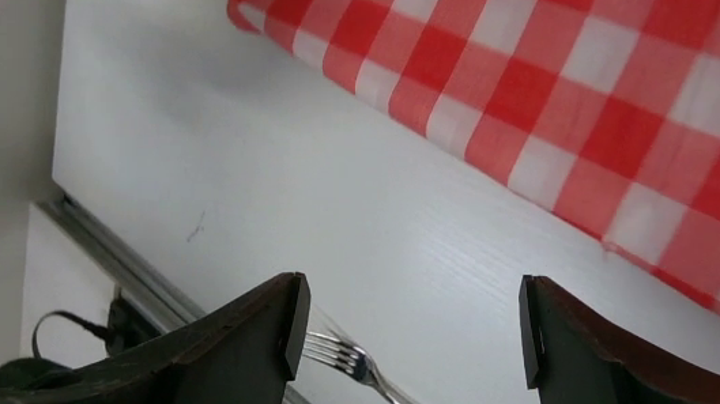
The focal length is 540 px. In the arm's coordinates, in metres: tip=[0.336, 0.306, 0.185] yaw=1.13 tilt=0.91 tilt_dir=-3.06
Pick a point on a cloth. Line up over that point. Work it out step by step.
Cloth: pixel (636, 57)
Going straight down, the gripper lands at: (576, 229)
Gap right in the picture ≈ 0.023 m
Gap up in the picture ≈ 0.083 m
Picture right, in the arm's axes = (cos(yaw), sin(yaw)) = (cos(1.13), sin(1.13)) = (0.427, 0.904)
Picture up, in the arm's axes = (-sin(yaw), cos(yaw)) = (-0.904, 0.427)
Move = gap right * picture right + gap up * picture up = 0.023 * (0.427, 0.904) + 0.083 * (-0.904, 0.427) = (-0.065, 0.056) m
Goal = tip + move = (0.336, 0.306) + (-0.065, 0.056) = (0.271, 0.362) m
Length of the move = sqrt((-0.065)^2 + 0.056^2) = 0.086 m
Lined up to begin with (within 0.02 m)? 0.086 >= 0.02, so no
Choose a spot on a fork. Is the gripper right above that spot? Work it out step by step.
Fork: pixel (336, 351)
Going straight down, the gripper lands at: (576, 229)
Gap right in the picture ≈ -0.188 m
Gap up in the picture ≈ -0.110 m
Picture right, in the arm's axes = (cos(yaw), sin(yaw)) = (cos(1.13), sin(1.13)) = (0.427, 0.904)
Picture up, in the arm's axes = (-sin(yaw), cos(yaw)) = (-0.904, 0.427)
Move = gap right * picture right + gap up * picture up = -0.188 * (0.427, 0.904) + (-0.110) * (-0.904, 0.427) = (0.019, -0.217) m
Goal = tip + move = (0.336, 0.306) + (0.019, -0.217) = (0.355, 0.089) m
Length of the move = sqrt(0.019^2 + (-0.217)^2) = 0.218 m
Lined up (within 0.02 m)? 0.218 >= 0.02, so no
